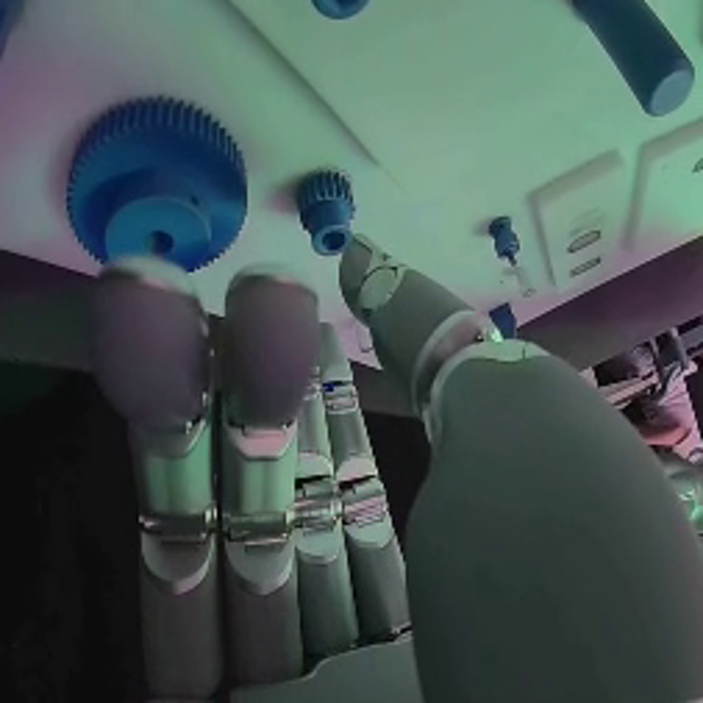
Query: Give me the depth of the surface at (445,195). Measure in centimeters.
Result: The camera is 16cm from the surface at (445,195).
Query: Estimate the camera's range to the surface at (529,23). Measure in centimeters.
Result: Looks like 9cm.
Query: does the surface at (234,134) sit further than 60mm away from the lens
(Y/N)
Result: Y
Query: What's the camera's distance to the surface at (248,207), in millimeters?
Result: I'd say 144mm.
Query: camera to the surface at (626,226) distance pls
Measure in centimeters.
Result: About 20cm from the camera.
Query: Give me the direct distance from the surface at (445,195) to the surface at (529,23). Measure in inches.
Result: They're about 3in apart.
